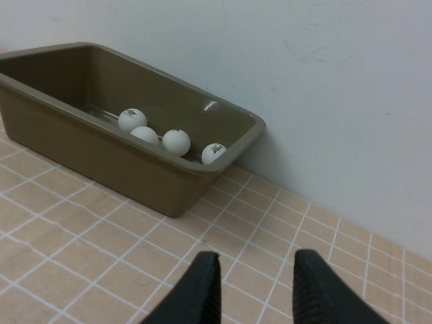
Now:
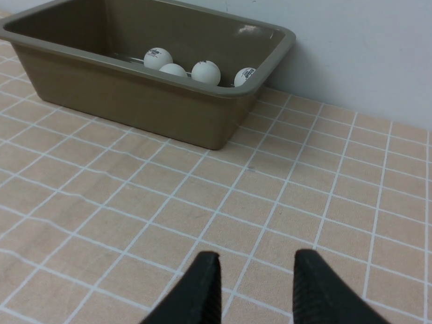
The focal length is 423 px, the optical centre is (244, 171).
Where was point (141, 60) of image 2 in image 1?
[116, 116]
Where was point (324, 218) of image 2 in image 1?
[266, 304]
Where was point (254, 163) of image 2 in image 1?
[208, 237]
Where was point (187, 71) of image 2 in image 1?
[159, 135]
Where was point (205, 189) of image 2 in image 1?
[156, 256]
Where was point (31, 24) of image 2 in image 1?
[16, 65]
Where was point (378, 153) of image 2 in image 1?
[324, 246]
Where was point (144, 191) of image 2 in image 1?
[94, 249]
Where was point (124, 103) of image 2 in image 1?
[93, 158]
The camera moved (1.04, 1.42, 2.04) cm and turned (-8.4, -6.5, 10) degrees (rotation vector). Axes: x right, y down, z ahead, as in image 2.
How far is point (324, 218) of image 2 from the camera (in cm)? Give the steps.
Match in image 1: (266, 304)
Lens distortion: small
Corrected for the turn = (266, 304) rotated by (8.4, 6.5, -10) degrees = (330, 230)
Shift in y = 230 − 218 = 12 px
Pixels from centre = 230 − 171 = 59 px
Depth = (focal length × move down − pixels from centre × move ahead) ÷ shift = (423 × 1.42 − 59 × 2.04) ÷ 12 = (600.66 − 120.36) ÷ 12 = 480.3 ÷ 12 = 40.0 cm
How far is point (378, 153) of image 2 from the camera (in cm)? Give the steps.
Match in image 1: (324, 246)
Lens distortion: small
Corrected for the turn = (324, 246) rotated by (8.4, 6.5, -10) degrees = (380, 165)
Shift in y = 165 − 153 = 12 px
Pixels from centre = 165 − 171 = -6 px
Depth = (focal length × move down − pixels from centre × move ahead) ÷ shift = (423 × 1.42 − (-6) × 2.04) ÷ 12 = (600.66 − (-12.24)) ÷ 12 = 612.9 ÷ 12 = 51.1 cm
